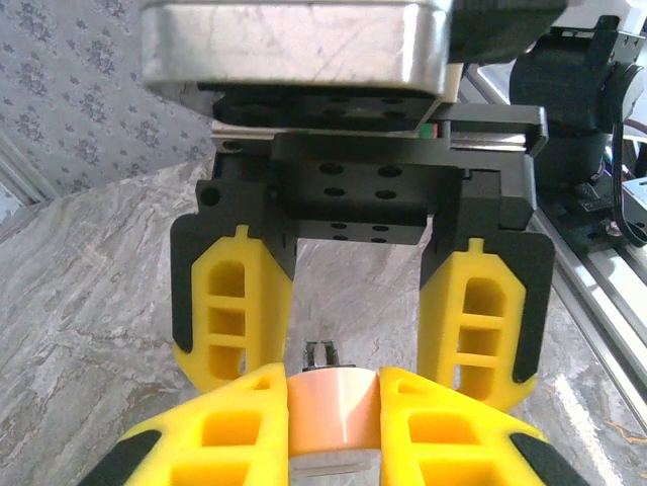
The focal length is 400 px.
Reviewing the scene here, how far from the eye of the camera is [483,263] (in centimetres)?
10.4

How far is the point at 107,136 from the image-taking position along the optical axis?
2.191 ft

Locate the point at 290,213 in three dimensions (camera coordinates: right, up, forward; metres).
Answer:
(-0.014, 0.011, 0.145)

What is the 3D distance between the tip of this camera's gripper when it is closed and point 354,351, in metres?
0.23

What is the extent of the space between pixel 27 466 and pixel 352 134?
38.8 centimetres

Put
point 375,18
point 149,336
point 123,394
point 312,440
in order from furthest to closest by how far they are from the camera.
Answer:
point 149,336 → point 123,394 → point 312,440 → point 375,18

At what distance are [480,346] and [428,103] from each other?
0.232ft

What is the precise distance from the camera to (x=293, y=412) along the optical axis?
6.9cm

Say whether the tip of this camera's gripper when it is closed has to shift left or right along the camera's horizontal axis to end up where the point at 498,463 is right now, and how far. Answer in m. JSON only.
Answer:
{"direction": "right", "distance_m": 0.022}

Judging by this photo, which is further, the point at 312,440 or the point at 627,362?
the point at 627,362

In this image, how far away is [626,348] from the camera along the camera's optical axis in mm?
272

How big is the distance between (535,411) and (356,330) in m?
0.14

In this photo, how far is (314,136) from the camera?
110 mm

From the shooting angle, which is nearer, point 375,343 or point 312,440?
point 312,440

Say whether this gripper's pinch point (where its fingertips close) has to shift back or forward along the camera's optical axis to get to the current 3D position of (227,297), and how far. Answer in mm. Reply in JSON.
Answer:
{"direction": "forward", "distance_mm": 19}

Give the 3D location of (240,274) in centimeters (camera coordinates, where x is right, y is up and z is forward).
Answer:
(-2.6, -0.9, 11.7)

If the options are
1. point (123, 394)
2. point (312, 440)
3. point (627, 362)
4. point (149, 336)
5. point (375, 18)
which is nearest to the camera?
point (375, 18)

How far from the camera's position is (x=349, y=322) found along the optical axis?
0.34 m

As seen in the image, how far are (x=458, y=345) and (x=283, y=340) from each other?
6.2cm

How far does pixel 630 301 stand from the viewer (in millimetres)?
294

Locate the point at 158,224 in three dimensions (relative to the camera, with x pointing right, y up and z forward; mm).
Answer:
(-226, 26, 524)

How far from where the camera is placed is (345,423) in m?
0.08

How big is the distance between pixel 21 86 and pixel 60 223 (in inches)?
8.68

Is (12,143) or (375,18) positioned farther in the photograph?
(12,143)

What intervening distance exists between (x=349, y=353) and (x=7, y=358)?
0.37 metres

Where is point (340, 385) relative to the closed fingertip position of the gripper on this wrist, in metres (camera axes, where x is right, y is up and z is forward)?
(0.001, 0.006, -0.013)

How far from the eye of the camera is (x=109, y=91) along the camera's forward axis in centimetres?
61.8
